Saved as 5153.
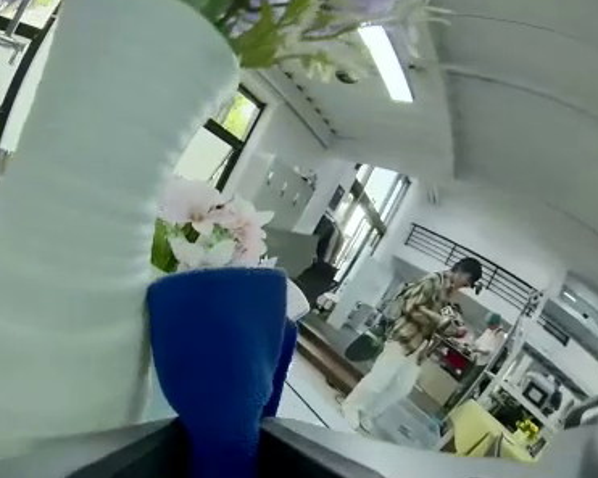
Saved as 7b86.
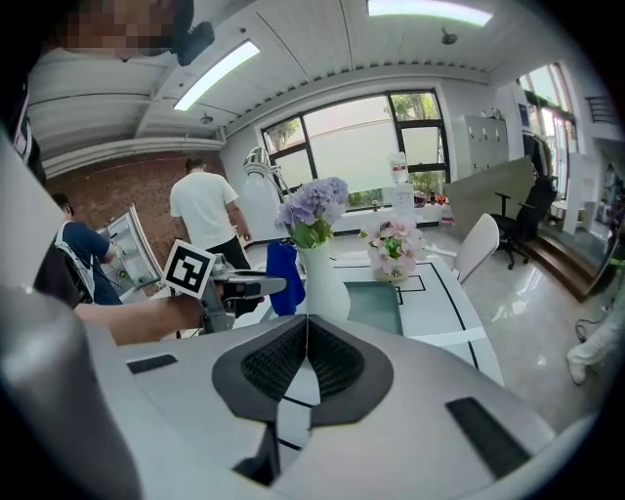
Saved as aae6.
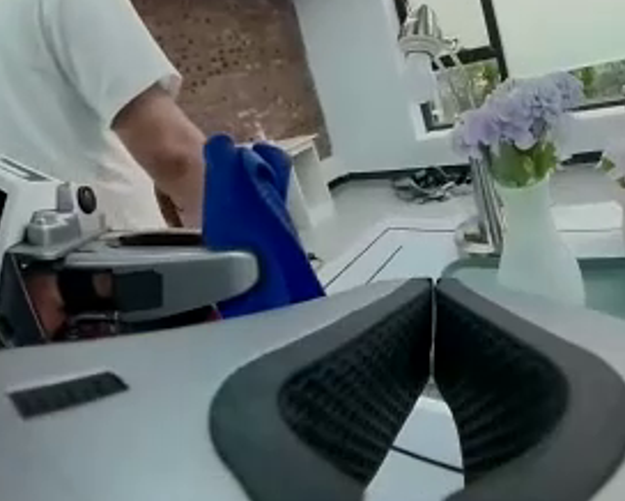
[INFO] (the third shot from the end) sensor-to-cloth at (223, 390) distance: 0.072 m
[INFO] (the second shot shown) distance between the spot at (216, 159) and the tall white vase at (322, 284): 3.937 m
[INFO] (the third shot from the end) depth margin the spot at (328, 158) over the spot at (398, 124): 1.089 m
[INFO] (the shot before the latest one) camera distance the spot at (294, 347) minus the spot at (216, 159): -2.710 m
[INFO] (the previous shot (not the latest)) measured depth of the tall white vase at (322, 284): 0.285 m
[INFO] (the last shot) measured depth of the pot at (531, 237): 0.324 m
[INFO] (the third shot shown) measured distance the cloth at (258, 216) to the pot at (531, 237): 0.281 m
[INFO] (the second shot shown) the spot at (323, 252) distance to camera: 0.262 m
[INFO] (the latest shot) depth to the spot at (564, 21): 1.831 m
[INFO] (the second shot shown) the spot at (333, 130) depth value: 2.359 m
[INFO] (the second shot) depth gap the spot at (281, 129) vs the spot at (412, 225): 2.261 m
